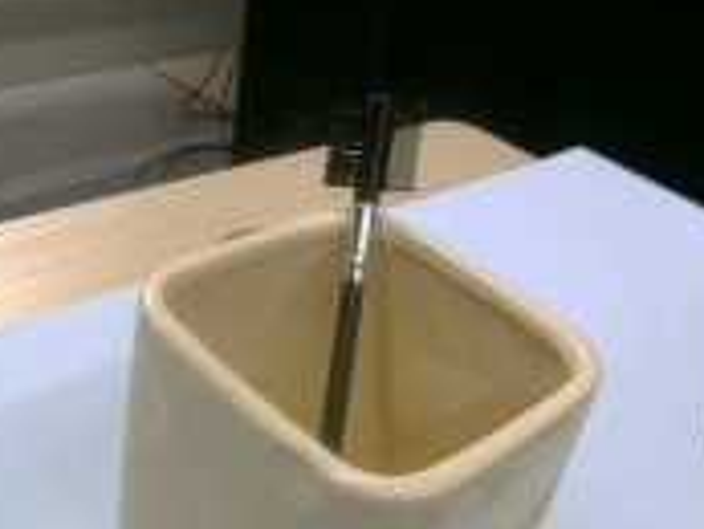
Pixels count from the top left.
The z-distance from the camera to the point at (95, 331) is 33.2 cm.
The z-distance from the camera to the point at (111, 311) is 34.4 cm.
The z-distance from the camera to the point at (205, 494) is 17.2 cm.
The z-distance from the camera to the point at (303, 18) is 124.3 cm.
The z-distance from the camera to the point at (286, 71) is 130.2 cm.
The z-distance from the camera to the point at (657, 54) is 86.5 cm.
